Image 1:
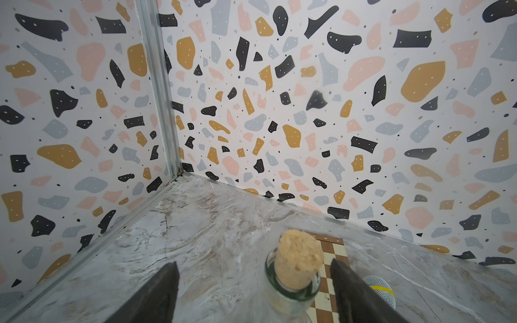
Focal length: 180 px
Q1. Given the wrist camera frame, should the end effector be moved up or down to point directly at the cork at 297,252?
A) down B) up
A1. B

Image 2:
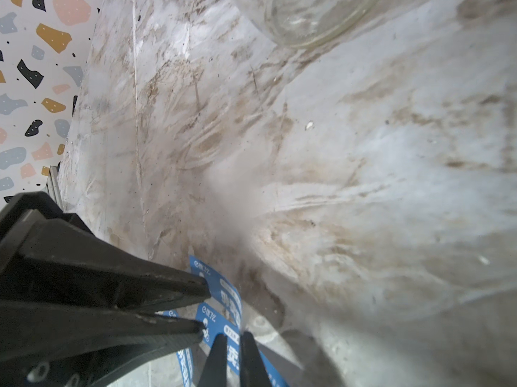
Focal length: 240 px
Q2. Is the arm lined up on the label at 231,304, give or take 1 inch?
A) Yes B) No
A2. A

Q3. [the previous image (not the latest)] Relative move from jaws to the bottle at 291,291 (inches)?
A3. right 0.7 inches, then down 0.1 inches, then back 0.3 inches

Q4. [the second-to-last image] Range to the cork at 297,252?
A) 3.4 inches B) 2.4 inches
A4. A

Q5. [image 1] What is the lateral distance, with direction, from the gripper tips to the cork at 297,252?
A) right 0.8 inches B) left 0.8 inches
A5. A

